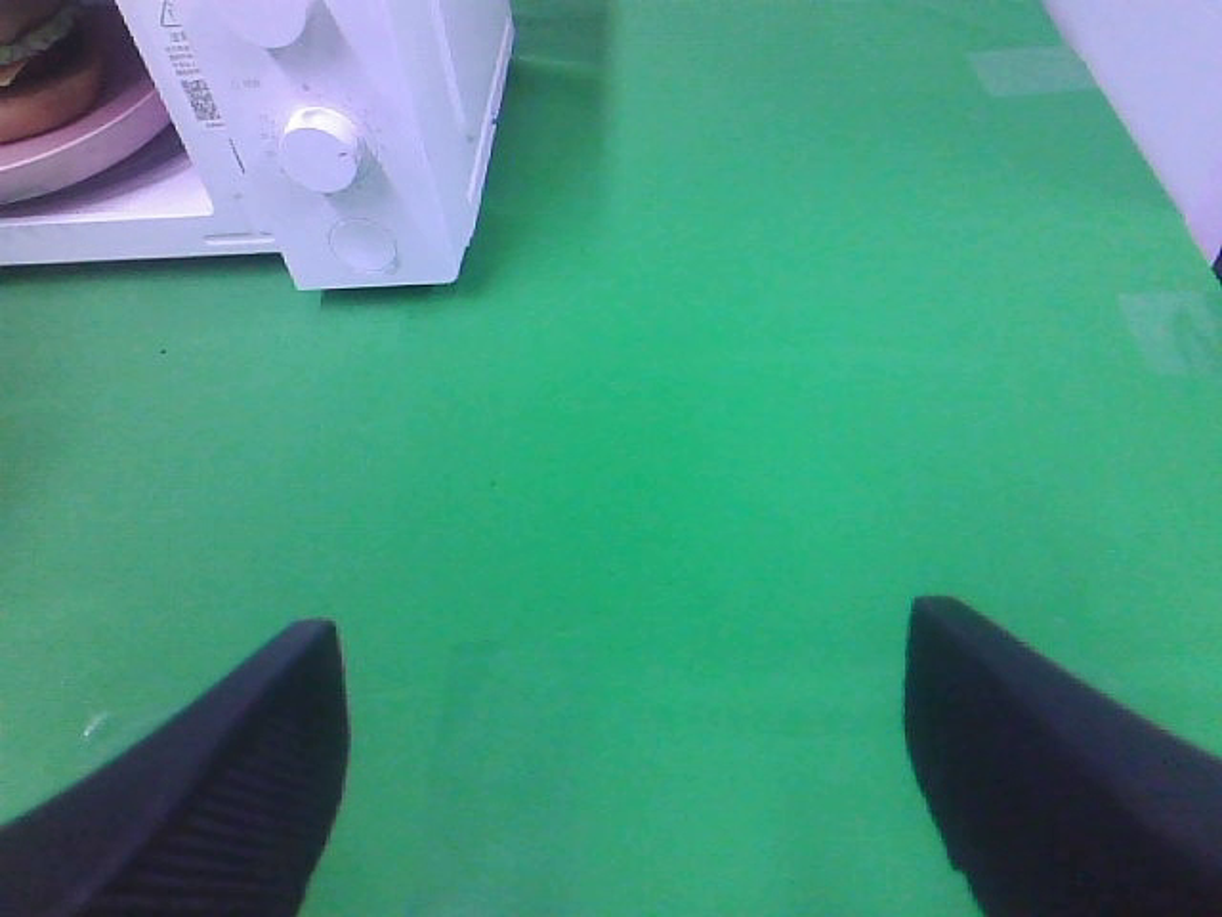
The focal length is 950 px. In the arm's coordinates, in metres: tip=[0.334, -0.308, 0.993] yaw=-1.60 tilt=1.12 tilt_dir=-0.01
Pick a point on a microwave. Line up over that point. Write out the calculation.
Microwave: at (319, 132)
Spot straight below the gripper: below the image
Offset right in the image ≈ -0.136 m
Offset up in the image ≈ 0.344 m
Image right, in the arm's axes = (cos(yaw), sin(yaw)) = (cos(-1.60), sin(-1.60)) = (-0.029, -1.000)
Image up, in the arm's axes = (-sin(yaw), cos(yaw)) = (1.000, -0.029)
Move = offset right · image right + offset up · image up = -0.136 · (-0.029, -1.000) + 0.344 · (1.000, -0.029) = (0.348, 0.126) m
Goal = tip + move = (0.334, -0.308) + (0.348, 0.126) = (0.682, -0.182) m
Length of the move = √(0.348² + 0.126²) = 0.370 m
Lined up before the move (within 0.02 m)? 0.370 ≥ 0.02, so no
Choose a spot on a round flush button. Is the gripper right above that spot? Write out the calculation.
Round flush button: at (363, 243)
Spot straight below the gripper: below the image
Offset right in the image ≈ -0.134 m
Offset up in the image ≈ 0.360 m
Image right, in the arm's axes = (cos(yaw), sin(yaw)) = (cos(-1.60), sin(-1.60)) = (-0.029, -1.000)
Image up, in the arm's axes = (-sin(yaw), cos(yaw)) = (1.000, -0.029)
Move = offset right · image right + offset up · image up = -0.134 · (-0.029, -1.000) + 0.360 · (1.000, -0.029) = (0.364, 0.124) m
Goal = tip + move = (0.334, -0.308) + (0.364, 0.124) = (0.698, -0.184) m
Length of the move = √(0.364² + 0.124²) = 0.385 m
Lined up (within 0.02 m)? 0.385 ≥ 0.02, so no
